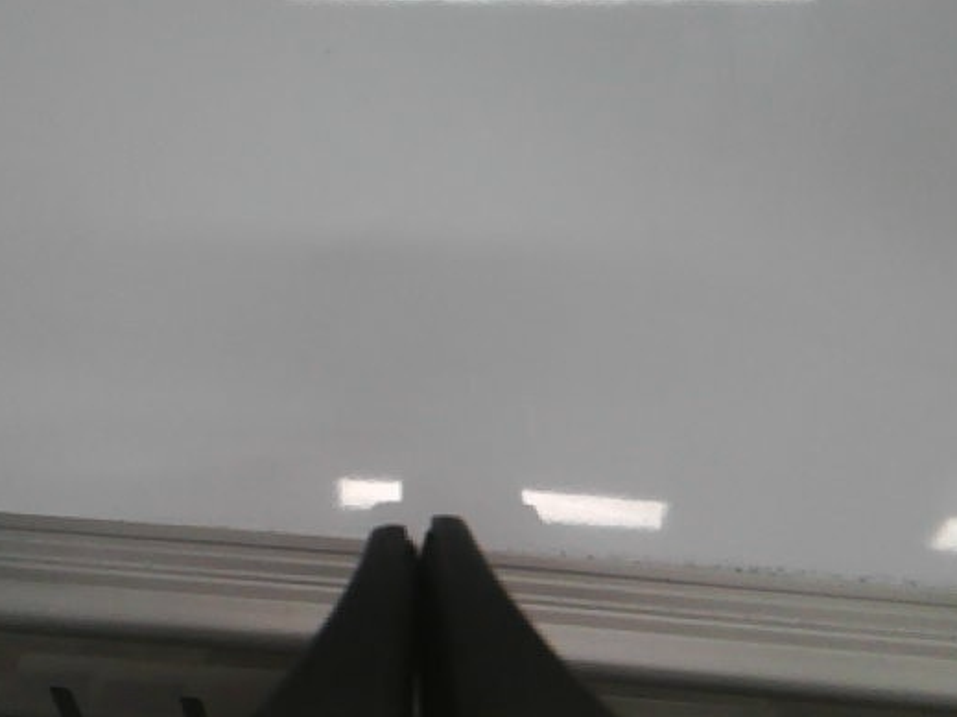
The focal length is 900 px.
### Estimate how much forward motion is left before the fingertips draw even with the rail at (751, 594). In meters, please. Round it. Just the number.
0.09

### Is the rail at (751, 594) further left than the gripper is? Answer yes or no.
no

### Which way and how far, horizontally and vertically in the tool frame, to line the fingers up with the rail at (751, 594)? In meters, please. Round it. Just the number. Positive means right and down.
0.08, 0.07

